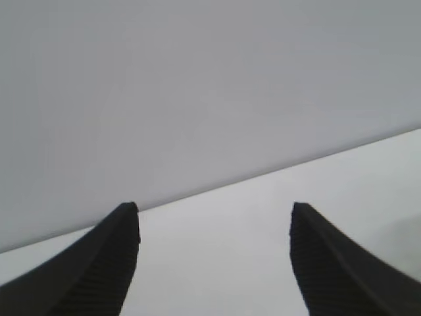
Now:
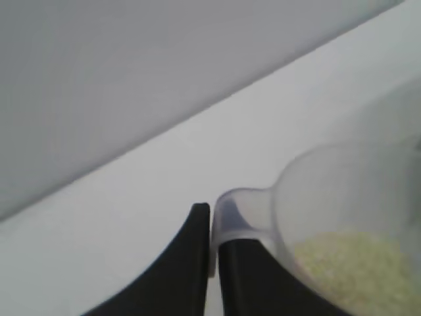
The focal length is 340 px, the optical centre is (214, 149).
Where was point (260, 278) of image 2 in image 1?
on the gripper
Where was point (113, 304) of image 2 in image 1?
on the gripper
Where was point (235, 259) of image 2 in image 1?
on the gripper
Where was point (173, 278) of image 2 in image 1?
on the gripper
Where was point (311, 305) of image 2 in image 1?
on the gripper
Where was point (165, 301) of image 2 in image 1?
on the gripper
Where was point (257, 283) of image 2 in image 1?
on the gripper
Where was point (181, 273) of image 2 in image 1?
on the gripper
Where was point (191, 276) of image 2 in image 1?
on the gripper
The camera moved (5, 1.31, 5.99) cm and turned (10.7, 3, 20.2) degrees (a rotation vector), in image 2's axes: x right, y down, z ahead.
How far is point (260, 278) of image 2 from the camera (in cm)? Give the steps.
In image 1: it moves with the camera, so can't triangulate
Depth ≈ 7.4 cm
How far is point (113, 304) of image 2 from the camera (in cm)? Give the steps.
In image 1: it moves with the camera, so can't triangulate
Depth ≈ 6.3 cm
